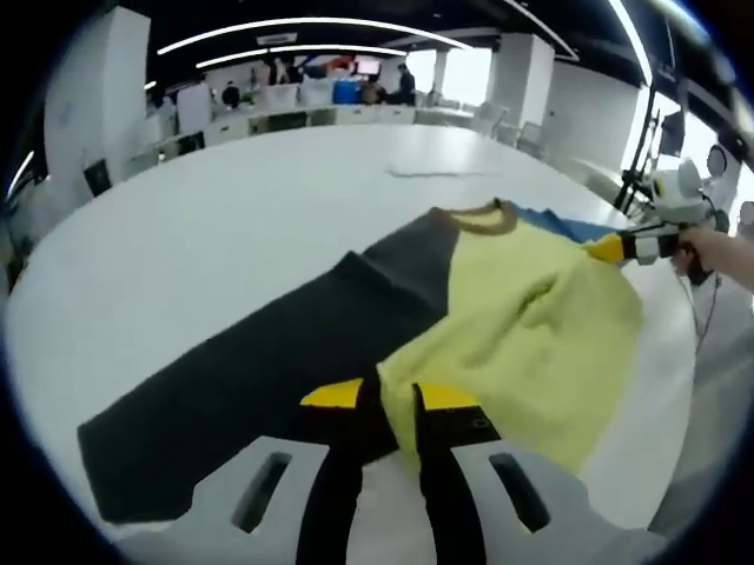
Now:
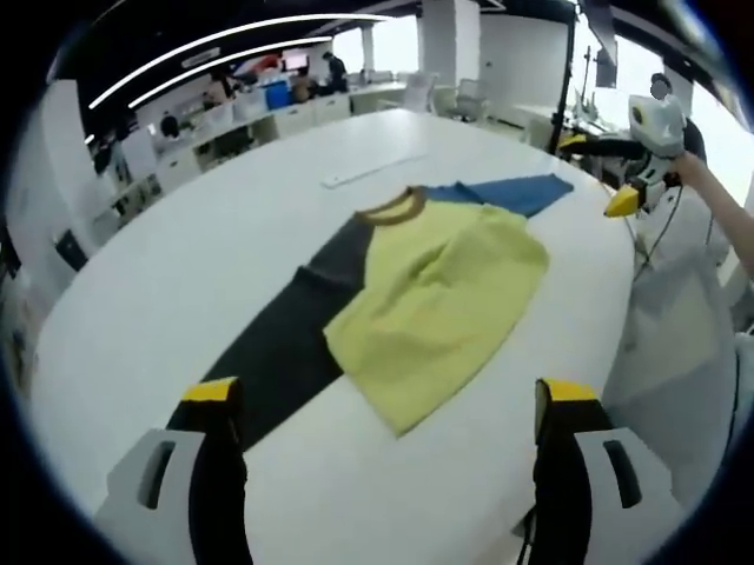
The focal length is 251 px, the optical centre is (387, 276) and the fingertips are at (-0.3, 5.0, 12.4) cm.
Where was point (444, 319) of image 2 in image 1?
[554, 380]
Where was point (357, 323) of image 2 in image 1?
[440, 365]
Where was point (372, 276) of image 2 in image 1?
[457, 294]
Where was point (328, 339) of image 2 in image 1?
[385, 383]
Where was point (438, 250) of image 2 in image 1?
[549, 281]
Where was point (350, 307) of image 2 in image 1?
[426, 337]
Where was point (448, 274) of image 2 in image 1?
[558, 316]
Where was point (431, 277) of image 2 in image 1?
[540, 315]
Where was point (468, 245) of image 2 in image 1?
[579, 285]
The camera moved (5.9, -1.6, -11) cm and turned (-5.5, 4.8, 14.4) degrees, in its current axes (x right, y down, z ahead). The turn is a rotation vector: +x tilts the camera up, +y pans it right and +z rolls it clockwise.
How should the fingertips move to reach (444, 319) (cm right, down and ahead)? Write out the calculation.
In image 1: (554, 380)
Lens distortion: too large to triangulate
Depth by eye ≈ 26.2 cm
Right of the camera ≈ 6.2 cm
Down from the camera ≈ 4.7 cm
From the fingertips = (right, down, depth) - fingertips = (6.2, 4.7, 26.2) - (-0.3, 5.0, 12.4) = (6.5, -0.3, 13.8) cm
Between the fingers? no
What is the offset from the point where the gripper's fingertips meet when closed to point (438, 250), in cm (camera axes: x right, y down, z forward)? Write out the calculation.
In image 1: (549, 281)
Lens distortion: too large to triangulate
Depth by eye ≈ 30.6 cm
Right of the camera ≈ 6.4 cm
Down from the camera ≈ -3.3 cm
From the fingertips = (right, down, depth) - fingertips = (6.4, -3.3, 30.6) - (-0.3, 5.0, 12.4) = (6.7, -8.3, 18.2) cm
Between the fingers? no
